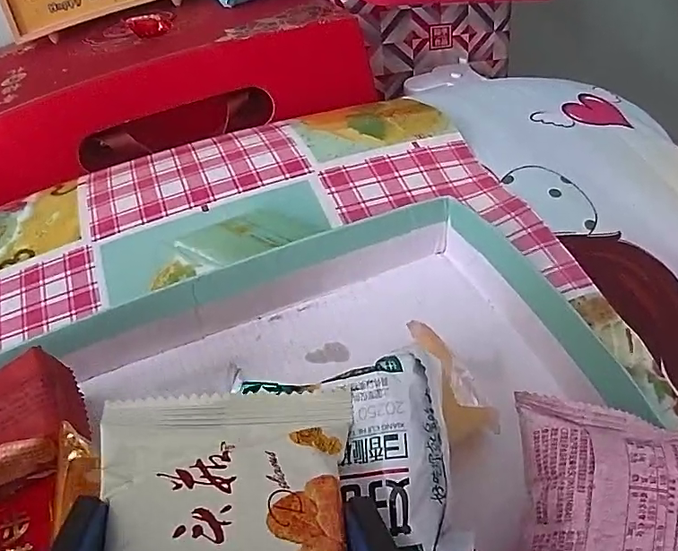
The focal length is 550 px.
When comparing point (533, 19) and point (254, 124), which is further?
point (533, 19)

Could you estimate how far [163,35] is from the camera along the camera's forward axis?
425mm

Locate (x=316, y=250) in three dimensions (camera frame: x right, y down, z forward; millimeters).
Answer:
(-10, -11, 235)

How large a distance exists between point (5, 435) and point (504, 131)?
316mm

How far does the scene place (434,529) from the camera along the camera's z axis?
12.7 centimetres

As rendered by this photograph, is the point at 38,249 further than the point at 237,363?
Yes

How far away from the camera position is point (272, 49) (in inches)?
15.92

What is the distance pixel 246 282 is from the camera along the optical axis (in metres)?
0.227

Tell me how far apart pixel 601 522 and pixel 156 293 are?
0.586ft

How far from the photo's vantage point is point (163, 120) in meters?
0.396

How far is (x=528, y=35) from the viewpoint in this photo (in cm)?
76.0

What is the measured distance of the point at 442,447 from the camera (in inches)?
5.52

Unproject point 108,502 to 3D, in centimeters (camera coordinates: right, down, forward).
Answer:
(-4.9, 4.9, 10.5)

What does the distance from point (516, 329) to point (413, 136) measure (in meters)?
0.142

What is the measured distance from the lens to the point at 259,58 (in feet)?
1.324

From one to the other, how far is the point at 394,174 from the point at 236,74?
0.586ft

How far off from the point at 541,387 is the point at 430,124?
0.597ft

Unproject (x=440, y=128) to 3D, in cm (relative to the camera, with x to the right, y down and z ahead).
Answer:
(6.4, -8.9, 32.3)

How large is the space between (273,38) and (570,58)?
628 mm

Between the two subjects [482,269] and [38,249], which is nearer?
[482,269]

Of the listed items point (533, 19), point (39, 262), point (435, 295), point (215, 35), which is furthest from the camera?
point (533, 19)

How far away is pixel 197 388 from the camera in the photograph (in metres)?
0.209

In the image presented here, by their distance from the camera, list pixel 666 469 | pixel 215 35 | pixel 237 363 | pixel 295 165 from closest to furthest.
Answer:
pixel 666 469
pixel 237 363
pixel 295 165
pixel 215 35
